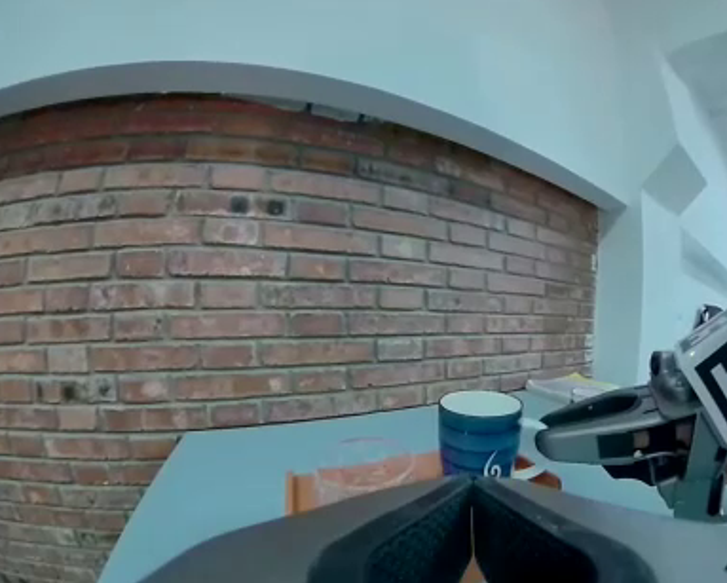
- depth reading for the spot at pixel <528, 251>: 75.2 centimetres
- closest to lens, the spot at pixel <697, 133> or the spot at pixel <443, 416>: The spot at pixel <443, 416>
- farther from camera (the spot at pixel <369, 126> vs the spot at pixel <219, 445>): The spot at pixel <369, 126>
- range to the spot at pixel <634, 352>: 65.0 centimetres
